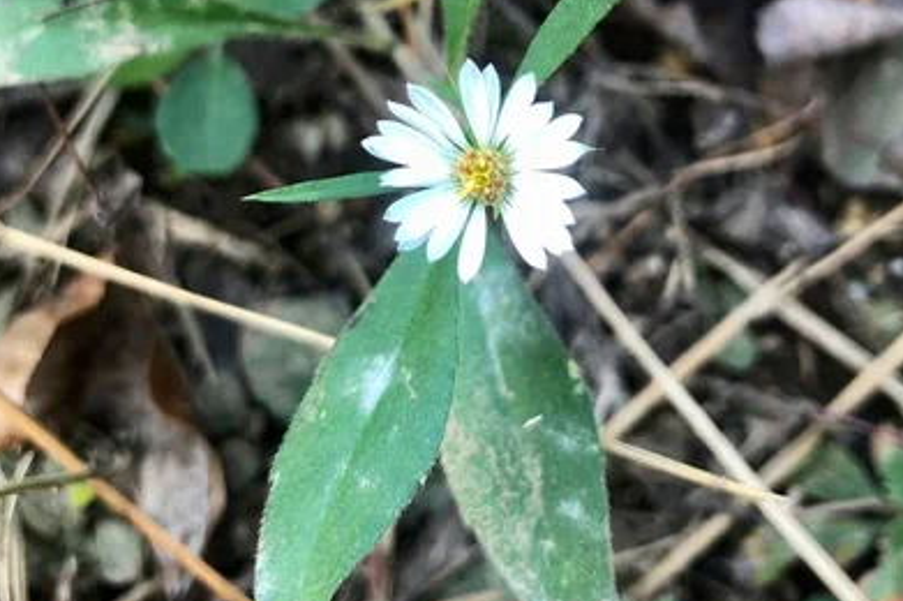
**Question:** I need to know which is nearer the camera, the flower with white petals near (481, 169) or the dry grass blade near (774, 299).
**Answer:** Comparing how far the flower with white petals near (481, 169) and the dry grass blade near (774, 299) are from the camera, the nearer is the flower with white petals.

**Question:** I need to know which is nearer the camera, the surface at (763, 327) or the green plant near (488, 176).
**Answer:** Comparing how far the surface at (763, 327) and the green plant near (488, 176) are from the camera, the nearer is the green plant near (488, 176).

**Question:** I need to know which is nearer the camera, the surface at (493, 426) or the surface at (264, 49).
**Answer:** Comparing how far the surface at (493, 426) and the surface at (264, 49) are from the camera, the nearer is the surface at (493, 426).

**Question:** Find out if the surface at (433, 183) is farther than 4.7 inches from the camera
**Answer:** Yes

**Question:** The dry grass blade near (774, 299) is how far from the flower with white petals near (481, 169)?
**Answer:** distance from the flower with white petals near (481, 169) to the dry grass blade near (774, 299) is roughly 2.5 inches

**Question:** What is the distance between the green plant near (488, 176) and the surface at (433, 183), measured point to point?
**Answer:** Measured in 3D, the distance from the green plant near (488, 176) to the surface at (433, 183) is 0.2 inches.

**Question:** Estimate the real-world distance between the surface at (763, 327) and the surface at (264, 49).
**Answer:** The estimated distance from the surface at (264, 49) to the surface at (763, 327) is 2.7 inches.

